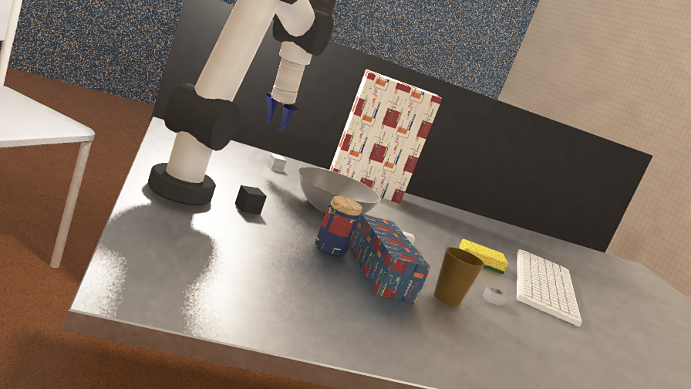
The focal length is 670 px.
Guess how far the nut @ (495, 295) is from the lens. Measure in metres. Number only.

1.26

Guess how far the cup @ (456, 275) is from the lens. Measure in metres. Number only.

1.16

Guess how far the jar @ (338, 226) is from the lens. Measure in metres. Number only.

1.18

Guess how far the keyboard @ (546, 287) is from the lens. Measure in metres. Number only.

1.43

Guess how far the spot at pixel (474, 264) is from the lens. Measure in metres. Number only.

1.20

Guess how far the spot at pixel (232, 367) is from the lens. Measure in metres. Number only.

1.93

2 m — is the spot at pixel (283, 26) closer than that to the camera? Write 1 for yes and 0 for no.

1

